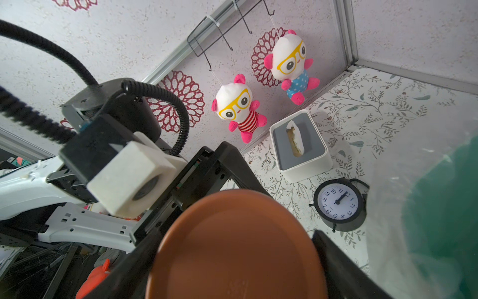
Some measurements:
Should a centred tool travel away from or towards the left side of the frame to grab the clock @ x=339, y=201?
away from
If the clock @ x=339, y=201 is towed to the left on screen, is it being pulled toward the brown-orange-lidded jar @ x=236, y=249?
yes
